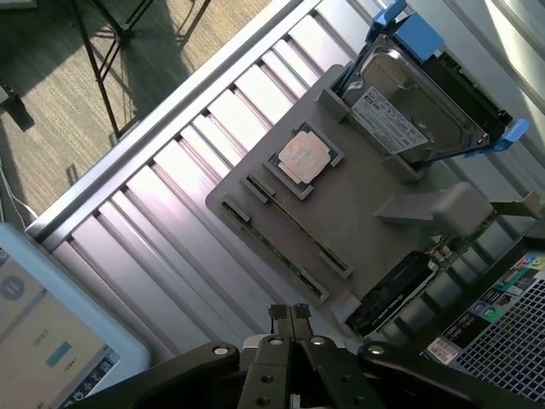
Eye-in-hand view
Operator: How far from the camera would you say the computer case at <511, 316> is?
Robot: That's 30.2cm.
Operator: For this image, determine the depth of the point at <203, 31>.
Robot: The camera is 118.9cm from the point at <203, 31>.
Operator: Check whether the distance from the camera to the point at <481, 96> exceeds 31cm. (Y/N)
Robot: N
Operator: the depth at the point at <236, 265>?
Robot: Depth: 36.1cm.
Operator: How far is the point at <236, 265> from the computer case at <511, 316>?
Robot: Straight line: 26.6cm.
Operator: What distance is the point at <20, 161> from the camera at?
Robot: Depth: 118.6cm.
